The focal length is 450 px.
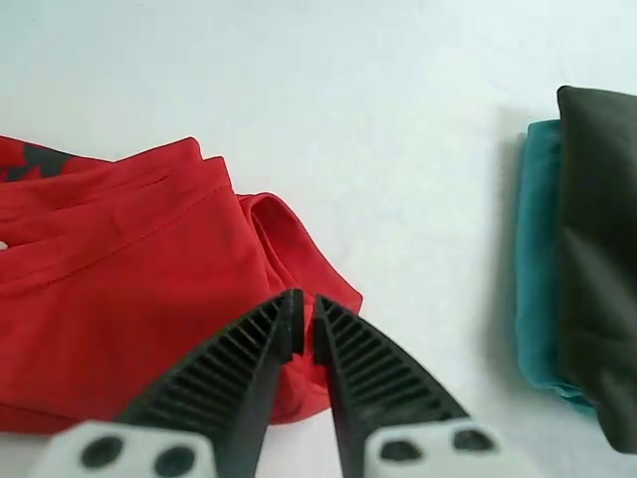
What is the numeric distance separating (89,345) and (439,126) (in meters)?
0.19

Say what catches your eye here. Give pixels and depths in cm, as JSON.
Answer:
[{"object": "red shirt", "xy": [120, 280], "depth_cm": 16.0}, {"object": "teal shirt", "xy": [537, 259], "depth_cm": 18.4}, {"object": "dark green shirt", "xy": [602, 250], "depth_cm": 16.2}]

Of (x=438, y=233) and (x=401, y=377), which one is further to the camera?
(x=438, y=233)

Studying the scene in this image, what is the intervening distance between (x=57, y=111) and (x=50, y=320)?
11.6 centimetres

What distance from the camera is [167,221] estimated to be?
0.17 meters

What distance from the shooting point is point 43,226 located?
0.562ft

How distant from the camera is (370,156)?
223mm

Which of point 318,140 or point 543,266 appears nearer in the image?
point 543,266

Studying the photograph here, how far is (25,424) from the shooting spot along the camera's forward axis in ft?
0.49

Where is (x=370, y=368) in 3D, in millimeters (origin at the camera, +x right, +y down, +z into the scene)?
(9, 28, 97)

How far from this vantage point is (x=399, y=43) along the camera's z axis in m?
0.26

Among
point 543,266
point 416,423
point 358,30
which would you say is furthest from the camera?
point 358,30

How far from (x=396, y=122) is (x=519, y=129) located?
2.55 inches

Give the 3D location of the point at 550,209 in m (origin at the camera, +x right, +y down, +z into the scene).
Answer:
(0.095, -0.013, 0.192)

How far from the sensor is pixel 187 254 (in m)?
0.17

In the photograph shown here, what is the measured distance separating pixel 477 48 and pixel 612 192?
0.441 ft

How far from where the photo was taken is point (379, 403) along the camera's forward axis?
87mm

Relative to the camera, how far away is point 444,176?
0.22 m
